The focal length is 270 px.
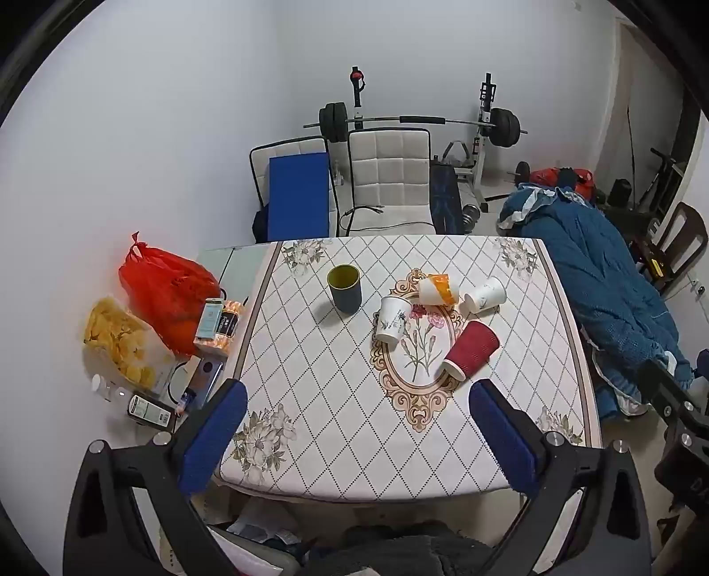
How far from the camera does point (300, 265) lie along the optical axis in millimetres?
748

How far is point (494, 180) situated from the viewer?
2.19m

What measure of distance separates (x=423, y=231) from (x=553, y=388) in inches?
36.01

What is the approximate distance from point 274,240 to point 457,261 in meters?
0.82

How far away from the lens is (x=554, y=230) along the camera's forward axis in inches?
50.12

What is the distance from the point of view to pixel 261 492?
42.4 cm

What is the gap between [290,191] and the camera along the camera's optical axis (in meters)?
1.16

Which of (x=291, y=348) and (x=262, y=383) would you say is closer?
(x=262, y=383)

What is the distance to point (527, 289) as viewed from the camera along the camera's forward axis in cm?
61.9

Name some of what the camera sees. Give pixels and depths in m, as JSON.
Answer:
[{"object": "dark green cup", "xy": [344, 288], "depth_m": 0.556}, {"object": "red ribbed cup", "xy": [469, 350], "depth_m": 0.480}, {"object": "orange-and-white cup", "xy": [439, 289], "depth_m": 0.577}, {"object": "red plastic bag", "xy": [165, 290], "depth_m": 0.537}, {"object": "bench", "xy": [336, 425], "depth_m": 0.487}]

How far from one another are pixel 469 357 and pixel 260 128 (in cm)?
146.2

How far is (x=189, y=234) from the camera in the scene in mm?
780

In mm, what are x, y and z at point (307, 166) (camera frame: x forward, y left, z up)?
(1140, 225, 618)

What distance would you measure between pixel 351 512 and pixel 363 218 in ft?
4.44

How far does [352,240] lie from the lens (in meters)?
0.78

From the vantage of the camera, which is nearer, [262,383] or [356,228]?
[262,383]

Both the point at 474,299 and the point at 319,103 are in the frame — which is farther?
the point at 319,103

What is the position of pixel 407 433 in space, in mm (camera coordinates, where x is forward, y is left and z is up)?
(464, -97, -255)
